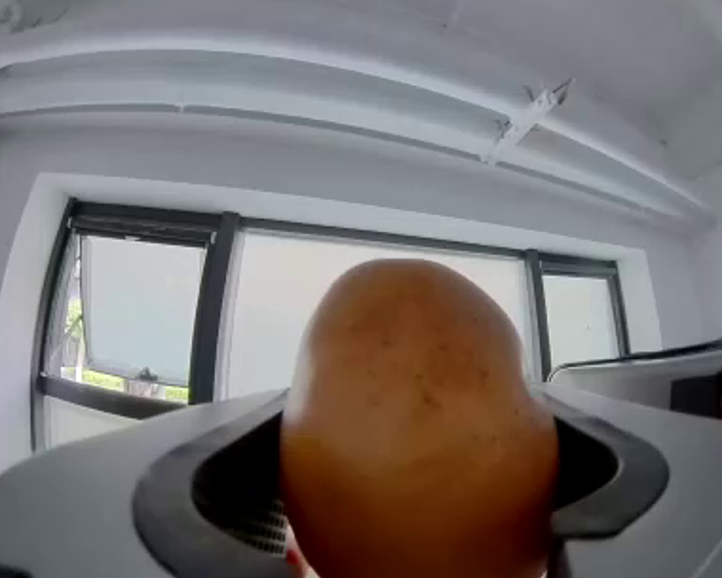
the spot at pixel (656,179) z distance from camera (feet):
3.1
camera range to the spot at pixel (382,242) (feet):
4.5
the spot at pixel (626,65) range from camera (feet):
3.0
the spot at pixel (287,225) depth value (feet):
4.3
